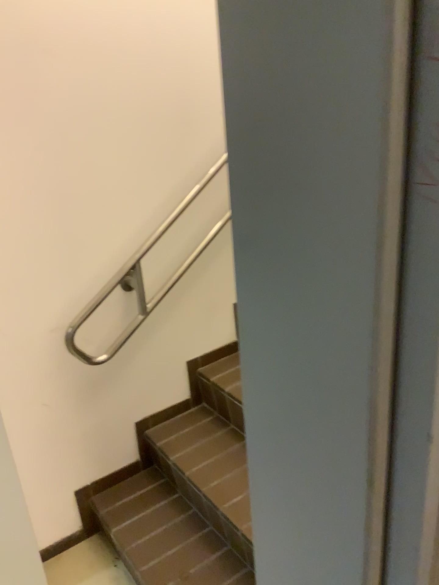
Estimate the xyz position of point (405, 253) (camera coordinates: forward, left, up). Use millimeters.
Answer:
(391, -149, 26)

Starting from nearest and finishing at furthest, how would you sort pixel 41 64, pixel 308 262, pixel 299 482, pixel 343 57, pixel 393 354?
1. pixel 343 57
2. pixel 393 354
3. pixel 308 262
4. pixel 299 482
5. pixel 41 64

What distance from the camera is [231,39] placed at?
1.52 feet

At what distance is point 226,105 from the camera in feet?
1.68

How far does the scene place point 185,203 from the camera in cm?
188

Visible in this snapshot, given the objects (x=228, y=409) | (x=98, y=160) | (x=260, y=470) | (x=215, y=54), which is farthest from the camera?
(x=228, y=409)

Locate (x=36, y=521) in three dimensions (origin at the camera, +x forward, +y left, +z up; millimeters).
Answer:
(1828, 680, -879)

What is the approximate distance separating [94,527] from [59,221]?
4.05 ft

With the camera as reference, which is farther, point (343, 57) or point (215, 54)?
point (215, 54)

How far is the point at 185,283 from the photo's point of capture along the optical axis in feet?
6.48

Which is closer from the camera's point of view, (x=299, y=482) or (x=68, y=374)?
(x=299, y=482)

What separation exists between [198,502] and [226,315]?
77 cm

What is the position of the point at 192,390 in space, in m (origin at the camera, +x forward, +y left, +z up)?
(2.13, 0.12, -0.46)

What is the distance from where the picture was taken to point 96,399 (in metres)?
1.86

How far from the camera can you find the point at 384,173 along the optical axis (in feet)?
1.20

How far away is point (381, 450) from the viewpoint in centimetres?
45

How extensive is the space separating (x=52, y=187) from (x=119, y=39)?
1.71 feet

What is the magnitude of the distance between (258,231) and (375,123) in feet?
0.57

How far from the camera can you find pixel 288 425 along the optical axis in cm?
55

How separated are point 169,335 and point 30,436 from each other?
0.63 meters

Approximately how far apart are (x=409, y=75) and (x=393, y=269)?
14 cm

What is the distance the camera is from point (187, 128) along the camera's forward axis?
181 cm

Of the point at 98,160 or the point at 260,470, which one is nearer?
the point at 260,470
